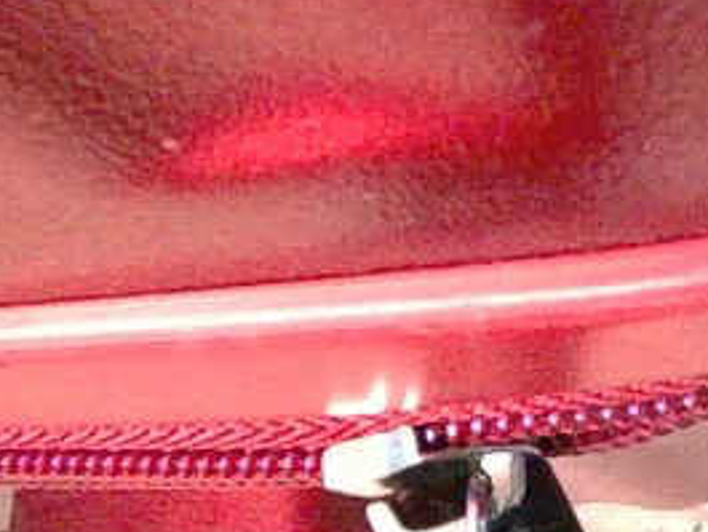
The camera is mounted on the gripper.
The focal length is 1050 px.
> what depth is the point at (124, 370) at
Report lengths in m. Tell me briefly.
Around 0.088 m.
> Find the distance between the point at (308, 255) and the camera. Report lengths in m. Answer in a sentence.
The point at (308, 255) sits about 0.075 m away.
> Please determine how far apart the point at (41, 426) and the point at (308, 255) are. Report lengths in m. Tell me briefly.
Close to 0.040 m.
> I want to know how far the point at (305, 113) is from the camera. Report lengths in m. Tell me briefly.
Estimated at 0.064 m.
